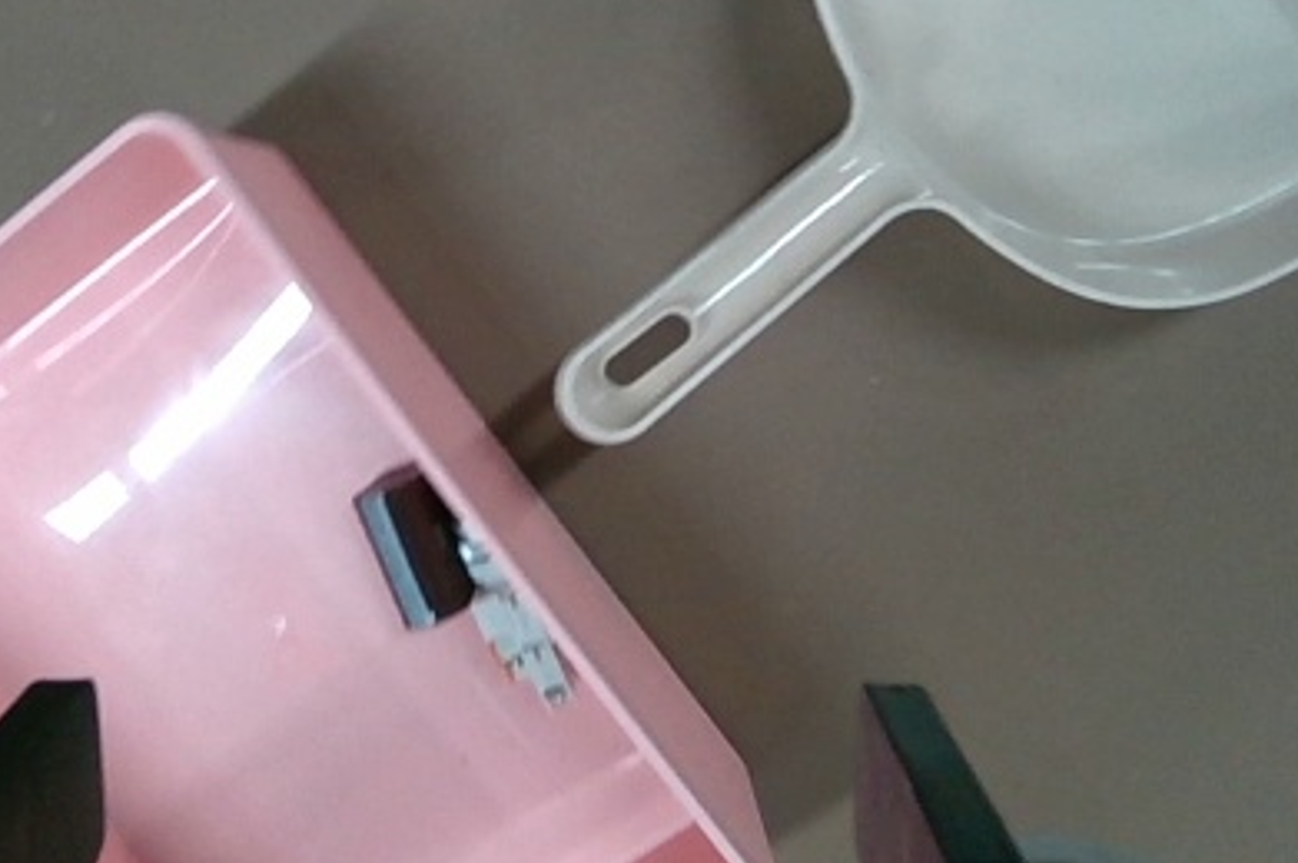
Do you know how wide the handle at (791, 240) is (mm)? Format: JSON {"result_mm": 34}
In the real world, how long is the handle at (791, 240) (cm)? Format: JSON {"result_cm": 14.3}
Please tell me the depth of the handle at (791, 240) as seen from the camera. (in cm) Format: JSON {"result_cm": 44.5}
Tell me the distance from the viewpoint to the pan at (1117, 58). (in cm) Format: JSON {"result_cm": 43.3}
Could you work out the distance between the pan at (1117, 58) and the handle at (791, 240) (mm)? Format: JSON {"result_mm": 125}
